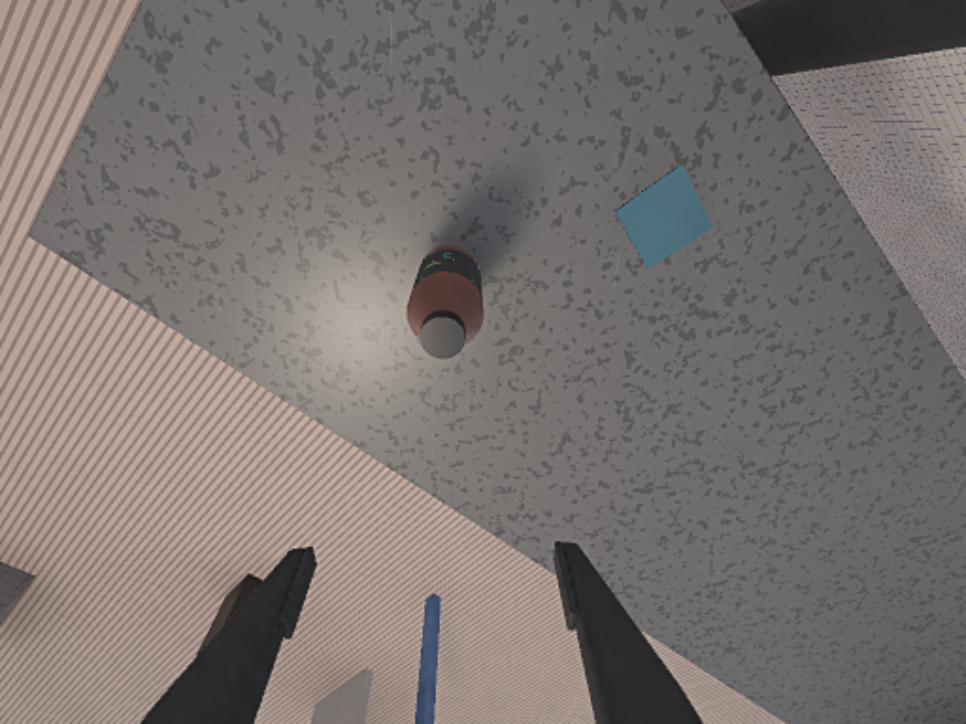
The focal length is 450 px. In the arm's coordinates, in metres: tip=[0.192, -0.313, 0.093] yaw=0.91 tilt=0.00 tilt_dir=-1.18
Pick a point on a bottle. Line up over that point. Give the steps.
Bottle: pixel (446, 302)
Where the gripper would land: (452, 319)
Offset right in the image ≈ -0.005 m
Offset up in the image ≈ 0.004 m
Image right, in the arm's axes = (cos(yaw), sin(yaw)) = (cos(0.91), sin(0.91)) = (0.614, 0.790)
Image up, in the arm's axes = (-sin(yaw), cos(yaw)) = (-0.790, 0.614)
Move = offset right · image right + offset up · image up = -0.005 · (0.614, 0.790) + 0.004 · (-0.790, 0.614) = (-0.006, -0.001) m
New position = tip + move = (0.192, -0.313) + (-0.006, -0.001) = (0.186, -0.314) m
Distance to move = √((-0.006)² + (-0.001)²) = 0.006 m
Lined up to begin with (within 0.02 m)? 0.006 < 0.02, so yes
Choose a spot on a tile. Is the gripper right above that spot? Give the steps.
Tile: pixel (665, 217)
Where the gripper would land: (452, 319)
Offset right in the image ≈ 0.182 m
Offset up in the image ≈ 0.039 m
Image right, in the arm's axes = (cos(yaw), sin(yaw)) = (cos(0.91), sin(0.91)) = (0.614, 0.790)
Image up, in the arm's axes = (-sin(yaw), cos(yaw)) = (-0.790, 0.614)
Move = offset right · image right + offset up · image up = 0.182 · (0.614, 0.790) + 0.039 · (-0.790, 0.614) = (0.081, 0.168) m
New position = tip + move = (0.192, -0.313) + (0.081, 0.168) = (0.273, -0.145) m
Distance to move = √(0.081² + 0.168²) = 0.187 m
Lined up (within 0.02 m)? 0.187 ≥ 0.02, so no
